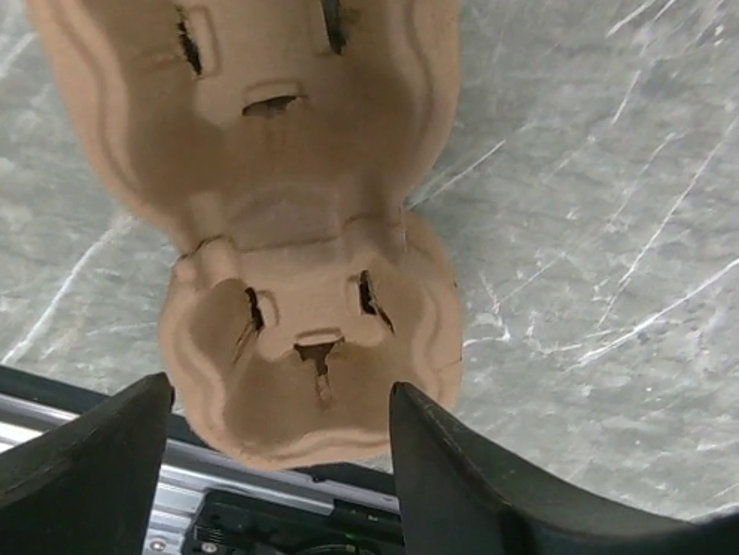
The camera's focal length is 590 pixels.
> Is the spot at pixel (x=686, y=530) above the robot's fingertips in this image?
no
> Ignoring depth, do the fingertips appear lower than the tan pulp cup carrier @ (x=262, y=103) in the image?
yes
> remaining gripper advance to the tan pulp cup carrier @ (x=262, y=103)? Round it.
10cm
